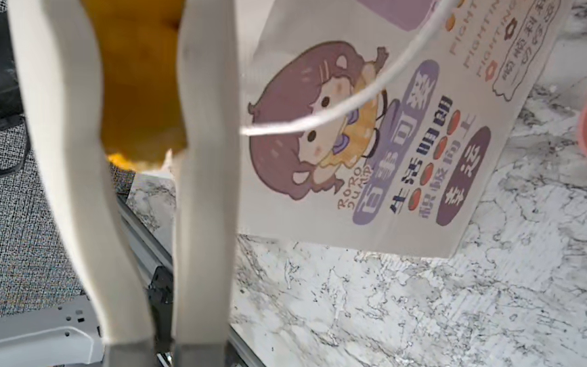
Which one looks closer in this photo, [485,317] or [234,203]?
[234,203]

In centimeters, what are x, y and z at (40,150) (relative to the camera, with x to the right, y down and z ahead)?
(-4.1, -0.5, 6.7)

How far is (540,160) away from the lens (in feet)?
1.284

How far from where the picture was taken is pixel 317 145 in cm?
24.8

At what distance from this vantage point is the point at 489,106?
363mm

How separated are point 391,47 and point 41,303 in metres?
0.793

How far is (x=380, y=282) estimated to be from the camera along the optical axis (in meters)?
0.447

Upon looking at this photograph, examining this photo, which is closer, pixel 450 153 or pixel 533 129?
pixel 450 153

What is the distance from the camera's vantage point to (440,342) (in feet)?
1.344

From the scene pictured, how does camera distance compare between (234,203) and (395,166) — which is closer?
(234,203)

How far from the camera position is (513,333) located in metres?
0.382

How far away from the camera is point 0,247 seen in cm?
68.2

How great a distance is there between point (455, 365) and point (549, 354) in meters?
0.062

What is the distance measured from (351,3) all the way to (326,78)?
0.032 metres

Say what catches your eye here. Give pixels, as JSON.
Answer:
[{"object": "cord handle", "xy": [290, 128]}]

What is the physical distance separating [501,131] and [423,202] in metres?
0.086

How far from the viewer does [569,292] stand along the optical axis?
0.368 m

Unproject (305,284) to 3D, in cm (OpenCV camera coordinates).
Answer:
(0.8, 10.1, 49.9)
